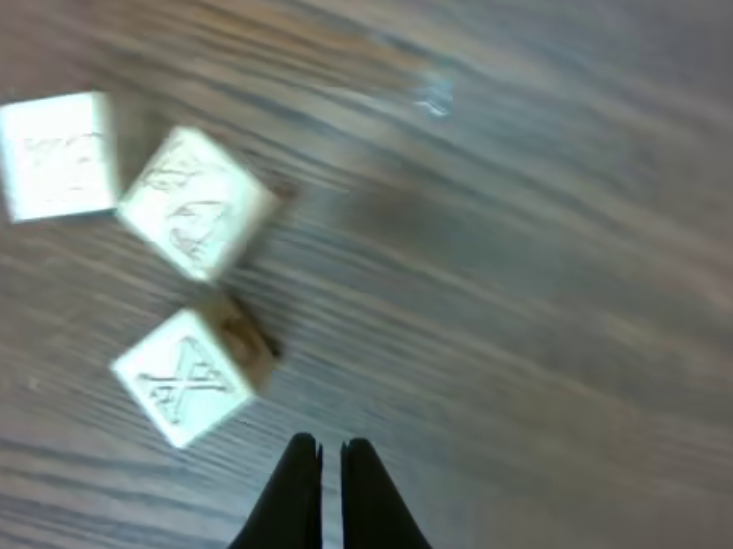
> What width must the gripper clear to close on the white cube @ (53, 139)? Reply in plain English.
Probably around 3.1 centimetres.
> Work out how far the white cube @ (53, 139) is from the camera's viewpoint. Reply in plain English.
Approximately 13.5 centimetres.
